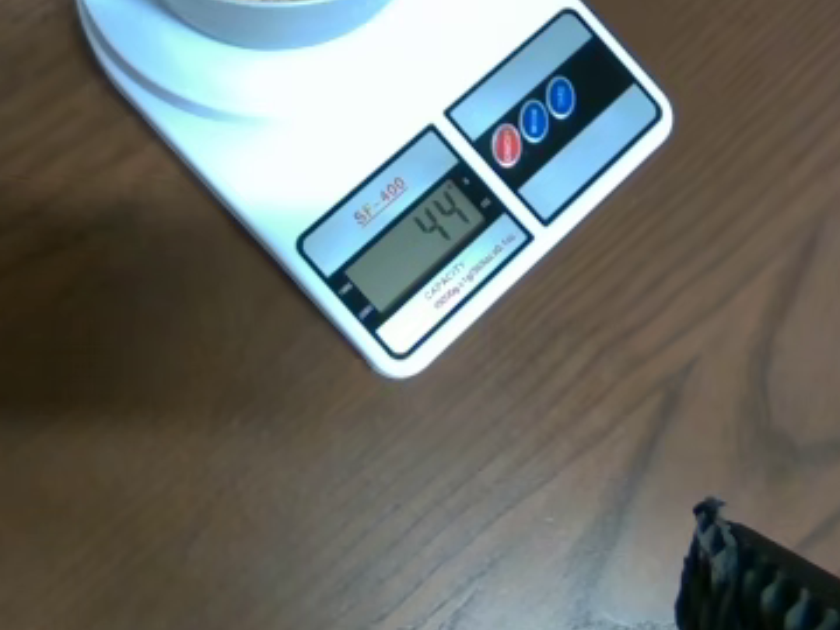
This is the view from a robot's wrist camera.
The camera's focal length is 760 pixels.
Looking at the gripper, is the display at pixel (x=430, y=241) off to its left or its right?
Answer:
Right!
Given the gripper's current pointing direction, how far ahead of the fingertips is the display at pixel (x=430, y=241)? Answer in centimeters.
Answer:
The display at pixel (x=430, y=241): 18 centimetres.
so is the scale at pixel (x=586, y=155) left of the tool tip or what
(yes/no)
Answer:
no
Distance the end effector must still advance to draw even with the scale at pixel (x=586, y=155)? Answer in centimeters.
Answer:
Around 20 centimetres to go.
